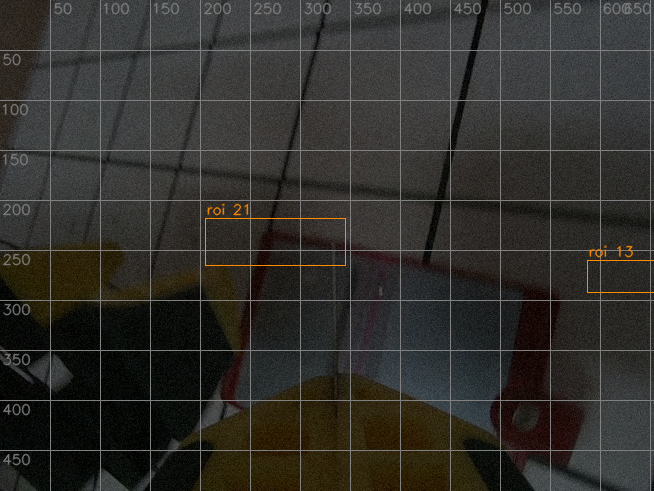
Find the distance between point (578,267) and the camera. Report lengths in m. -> 0.164 meters
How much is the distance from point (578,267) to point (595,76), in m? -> 0.084 meters
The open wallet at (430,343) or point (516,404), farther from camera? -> The open wallet at (430,343)
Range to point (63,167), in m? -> 0.390 meters
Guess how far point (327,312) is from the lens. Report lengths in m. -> 0.217 meters
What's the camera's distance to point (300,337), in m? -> 0.223 meters
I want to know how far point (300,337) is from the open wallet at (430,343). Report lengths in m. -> 0.072 meters
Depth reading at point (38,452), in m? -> 0.129 meters
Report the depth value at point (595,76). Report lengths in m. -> 0.172 meters
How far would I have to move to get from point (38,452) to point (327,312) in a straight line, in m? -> 0.133 meters
